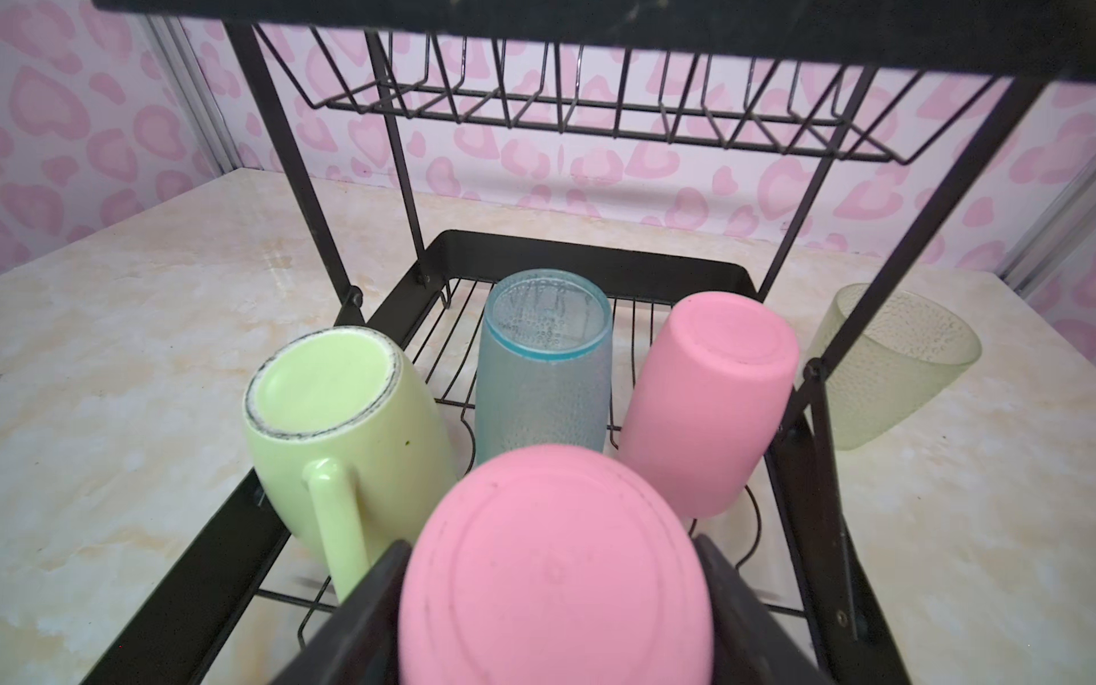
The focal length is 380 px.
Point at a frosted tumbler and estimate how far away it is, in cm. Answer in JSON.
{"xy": [546, 341], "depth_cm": 15.8}
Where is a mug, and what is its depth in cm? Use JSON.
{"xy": [348, 438], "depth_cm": 13.8}
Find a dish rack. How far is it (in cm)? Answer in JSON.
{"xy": [207, 588], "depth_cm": 16.9}
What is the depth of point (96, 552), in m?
0.23
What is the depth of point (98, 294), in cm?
39.7
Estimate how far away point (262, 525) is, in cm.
19.3
